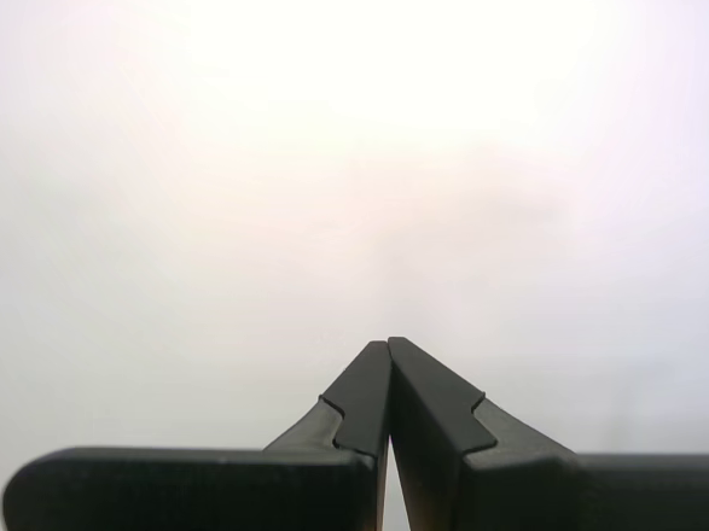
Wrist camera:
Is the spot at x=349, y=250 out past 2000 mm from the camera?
No

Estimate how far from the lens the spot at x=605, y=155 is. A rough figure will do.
The spot at x=605, y=155 sits about 897 mm away.

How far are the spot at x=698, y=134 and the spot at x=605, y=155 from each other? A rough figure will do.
The distance is about 178 mm.

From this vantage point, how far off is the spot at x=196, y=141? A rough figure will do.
Estimated at 839 mm.

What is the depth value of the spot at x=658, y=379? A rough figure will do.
1022 mm or so.

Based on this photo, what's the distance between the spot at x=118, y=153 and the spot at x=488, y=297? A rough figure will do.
Approximately 742 mm.

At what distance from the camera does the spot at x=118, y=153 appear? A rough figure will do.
Estimated at 833 mm.

